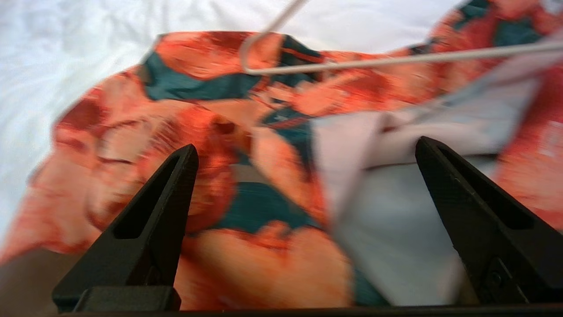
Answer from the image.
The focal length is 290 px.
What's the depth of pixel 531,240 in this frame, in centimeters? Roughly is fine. 7 centimeters
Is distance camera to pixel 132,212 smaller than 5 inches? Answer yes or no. yes
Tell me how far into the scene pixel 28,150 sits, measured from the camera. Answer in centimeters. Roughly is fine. 25 centimeters
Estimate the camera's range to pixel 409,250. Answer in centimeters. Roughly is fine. 12 centimeters
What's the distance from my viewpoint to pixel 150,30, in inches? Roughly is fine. 13 inches
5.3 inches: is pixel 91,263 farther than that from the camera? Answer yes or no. no
